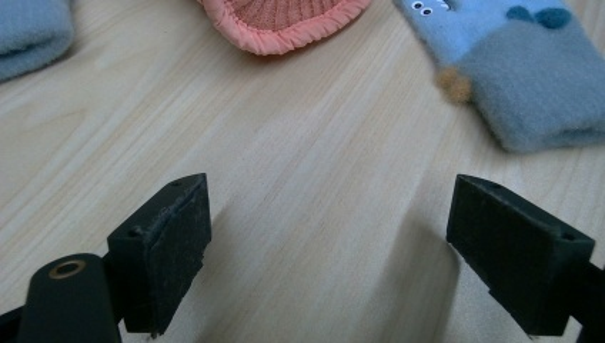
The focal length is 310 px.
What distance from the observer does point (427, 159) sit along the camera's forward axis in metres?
0.120

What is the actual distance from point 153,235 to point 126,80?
0.332ft

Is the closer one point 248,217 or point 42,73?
point 248,217

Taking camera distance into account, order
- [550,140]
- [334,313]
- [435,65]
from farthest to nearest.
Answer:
1. [435,65]
2. [550,140]
3. [334,313]

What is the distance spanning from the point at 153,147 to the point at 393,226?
0.094 meters

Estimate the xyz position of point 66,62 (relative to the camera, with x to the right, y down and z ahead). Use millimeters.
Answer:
(-106, -49, 138)

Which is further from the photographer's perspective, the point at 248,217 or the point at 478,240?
the point at 248,217

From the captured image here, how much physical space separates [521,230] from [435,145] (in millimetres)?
61

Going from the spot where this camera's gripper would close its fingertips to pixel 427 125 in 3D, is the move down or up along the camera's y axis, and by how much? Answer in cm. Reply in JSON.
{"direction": "up", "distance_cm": 2.7}

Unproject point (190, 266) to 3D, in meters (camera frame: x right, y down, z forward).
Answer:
(-0.028, 0.024, 0.077)

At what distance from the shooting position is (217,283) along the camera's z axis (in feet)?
0.323

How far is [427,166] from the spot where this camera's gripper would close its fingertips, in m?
0.040

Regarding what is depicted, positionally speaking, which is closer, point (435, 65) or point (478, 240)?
point (478, 240)

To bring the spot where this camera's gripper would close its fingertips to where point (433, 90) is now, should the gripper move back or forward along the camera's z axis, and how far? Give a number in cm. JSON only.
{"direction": "forward", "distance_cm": 2.1}

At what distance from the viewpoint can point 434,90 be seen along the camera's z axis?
0.135m

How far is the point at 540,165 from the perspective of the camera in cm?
12.0

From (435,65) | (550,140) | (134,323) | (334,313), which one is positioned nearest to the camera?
(134,323)

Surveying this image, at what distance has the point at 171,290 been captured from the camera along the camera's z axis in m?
0.068

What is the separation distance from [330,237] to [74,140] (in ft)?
0.346

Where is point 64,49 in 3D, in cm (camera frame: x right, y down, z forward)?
(-10.5, -5.4, 13.5)

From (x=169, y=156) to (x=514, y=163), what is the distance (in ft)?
0.438

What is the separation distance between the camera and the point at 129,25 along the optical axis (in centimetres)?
15.0

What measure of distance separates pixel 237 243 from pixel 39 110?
0.102m

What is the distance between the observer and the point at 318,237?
0.106 metres

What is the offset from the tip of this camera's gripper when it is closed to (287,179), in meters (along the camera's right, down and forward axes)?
(-0.015, -0.005, 0.002)

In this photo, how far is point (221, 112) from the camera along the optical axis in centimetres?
12.8

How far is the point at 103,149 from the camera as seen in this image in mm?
119
